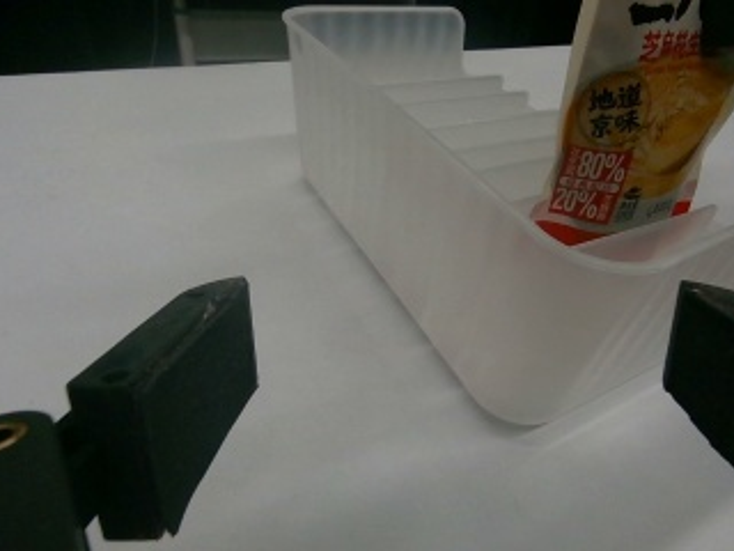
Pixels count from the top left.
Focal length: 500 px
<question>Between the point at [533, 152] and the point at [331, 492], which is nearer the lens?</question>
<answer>point at [331, 492]</answer>
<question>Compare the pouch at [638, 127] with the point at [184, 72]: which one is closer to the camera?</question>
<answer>pouch at [638, 127]</answer>
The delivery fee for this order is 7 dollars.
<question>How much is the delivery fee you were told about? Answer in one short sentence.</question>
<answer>The delivery fee is 7 dollars.</answer>
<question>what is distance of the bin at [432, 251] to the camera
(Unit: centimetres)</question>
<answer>19.2</answer>
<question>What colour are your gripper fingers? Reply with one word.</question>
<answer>Black</answer>
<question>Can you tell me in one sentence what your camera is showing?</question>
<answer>A printed packet stands in a translucent plastic container with dividers on a white surface, with two dark gripper fingers in the foreground.</answer>
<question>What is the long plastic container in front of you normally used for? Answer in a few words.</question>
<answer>Storing and organising items</answer>
